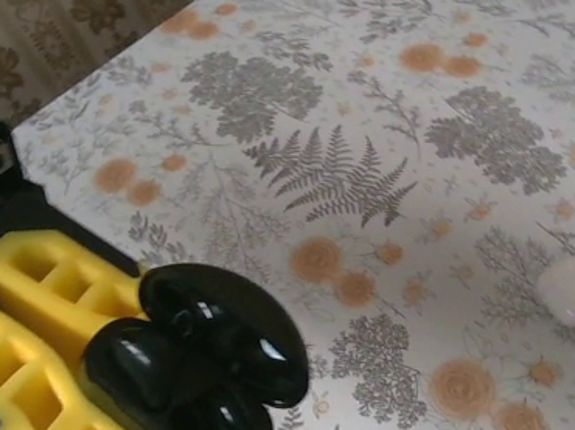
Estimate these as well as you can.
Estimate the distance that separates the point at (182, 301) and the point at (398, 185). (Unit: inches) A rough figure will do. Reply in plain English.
The real-world distance between the point at (182, 301) and the point at (398, 185) is approximately 15 in.

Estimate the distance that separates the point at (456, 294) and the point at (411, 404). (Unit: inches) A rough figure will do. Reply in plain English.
The real-world distance between the point at (456, 294) and the point at (411, 404) is approximately 3 in.

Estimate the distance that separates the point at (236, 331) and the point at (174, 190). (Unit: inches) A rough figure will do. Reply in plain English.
The real-world distance between the point at (236, 331) and the point at (174, 190) is approximately 16 in.

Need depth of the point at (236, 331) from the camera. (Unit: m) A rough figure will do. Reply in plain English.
The point at (236, 331) appears at a camera distance of 0.14 m.

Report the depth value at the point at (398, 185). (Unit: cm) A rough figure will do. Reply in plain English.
The distance from the camera to the point at (398, 185) is 49 cm.

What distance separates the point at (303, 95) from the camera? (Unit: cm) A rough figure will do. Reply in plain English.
The estimated depth of the point at (303, 95) from the camera is 58 cm.

